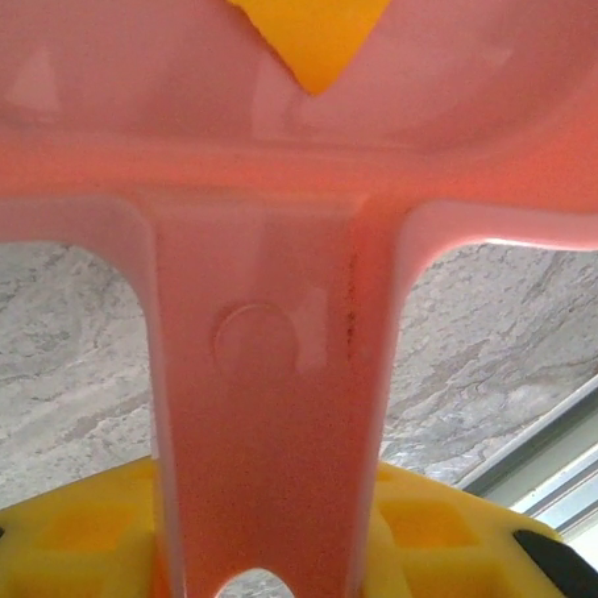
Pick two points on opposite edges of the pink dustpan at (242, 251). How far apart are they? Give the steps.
Physical span ≈ 7.9 cm
Endpoints: (242, 15), (242, 570)
Span in the image = 570 - 15 = 555 px
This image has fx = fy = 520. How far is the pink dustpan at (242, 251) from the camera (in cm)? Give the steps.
Depth = focal length · physical span / span in the image = 520 · 7.9 / 555 = 7.4 cm
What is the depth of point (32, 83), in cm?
7.9
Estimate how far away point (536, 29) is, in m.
0.084
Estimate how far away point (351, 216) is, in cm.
5.0
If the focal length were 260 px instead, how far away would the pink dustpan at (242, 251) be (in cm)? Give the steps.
Depth = focal length · physical span / span in the image = 260 · 7.9 / 555 = 3.7 cm
